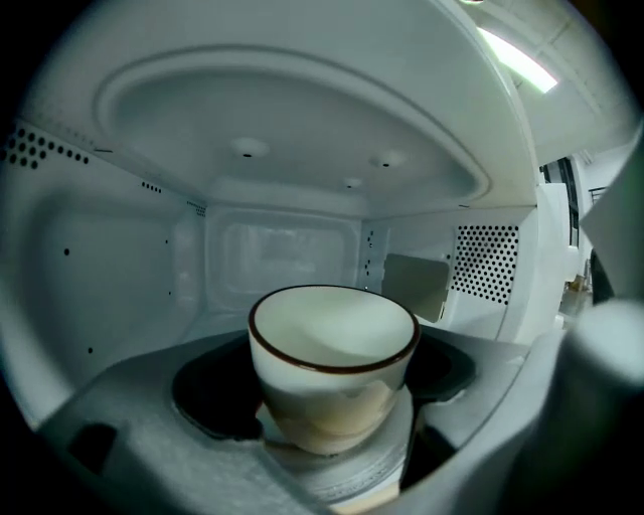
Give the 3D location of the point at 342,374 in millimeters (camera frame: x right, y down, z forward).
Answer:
(8, 51, 56)

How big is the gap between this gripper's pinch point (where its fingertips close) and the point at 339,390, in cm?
5.5

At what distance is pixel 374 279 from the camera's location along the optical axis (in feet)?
0.855

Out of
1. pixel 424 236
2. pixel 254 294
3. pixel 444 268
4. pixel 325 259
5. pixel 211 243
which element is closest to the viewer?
pixel 444 268

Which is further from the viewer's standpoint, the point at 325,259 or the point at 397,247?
the point at 325,259

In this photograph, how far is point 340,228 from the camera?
0.946 feet

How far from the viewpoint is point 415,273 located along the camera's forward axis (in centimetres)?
17.8

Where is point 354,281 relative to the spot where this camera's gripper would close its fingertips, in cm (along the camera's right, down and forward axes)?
(5.2, -0.4, 19.2)

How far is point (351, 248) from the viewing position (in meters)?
0.298

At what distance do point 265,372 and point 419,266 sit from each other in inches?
7.48

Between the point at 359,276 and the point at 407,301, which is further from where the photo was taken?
the point at 359,276

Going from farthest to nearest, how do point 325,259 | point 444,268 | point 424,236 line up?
point 325,259, point 424,236, point 444,268

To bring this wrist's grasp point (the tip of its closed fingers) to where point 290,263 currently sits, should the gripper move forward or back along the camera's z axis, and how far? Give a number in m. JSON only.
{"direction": "forward", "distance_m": 0.147}

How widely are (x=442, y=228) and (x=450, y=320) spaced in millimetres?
99

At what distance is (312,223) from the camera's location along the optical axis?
0.269m

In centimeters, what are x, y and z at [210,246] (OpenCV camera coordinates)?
(-17.4, -1.5, 19.8)

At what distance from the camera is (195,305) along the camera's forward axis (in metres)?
0.173

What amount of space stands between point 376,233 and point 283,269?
0.175 meters

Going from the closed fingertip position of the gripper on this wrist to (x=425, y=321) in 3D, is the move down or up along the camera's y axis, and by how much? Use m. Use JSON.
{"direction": "down", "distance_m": 0.024}

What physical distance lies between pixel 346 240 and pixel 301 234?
9.0cm

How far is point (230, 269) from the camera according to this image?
0.214m

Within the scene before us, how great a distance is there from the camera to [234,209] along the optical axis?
213 mm

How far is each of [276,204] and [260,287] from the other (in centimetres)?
13.5

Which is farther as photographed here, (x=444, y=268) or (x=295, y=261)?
(x=295, y=261)

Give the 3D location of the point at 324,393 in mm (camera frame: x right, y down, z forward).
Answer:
(0, 64, 57)

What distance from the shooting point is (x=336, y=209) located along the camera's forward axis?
23.7cm

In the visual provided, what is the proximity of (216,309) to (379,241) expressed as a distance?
28.8 centimetres
